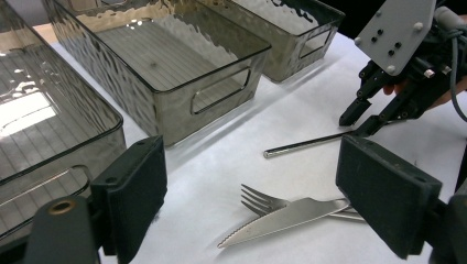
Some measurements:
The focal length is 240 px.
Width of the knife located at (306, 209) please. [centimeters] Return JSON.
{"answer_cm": 1.6}
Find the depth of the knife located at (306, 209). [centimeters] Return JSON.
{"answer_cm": 21.6}
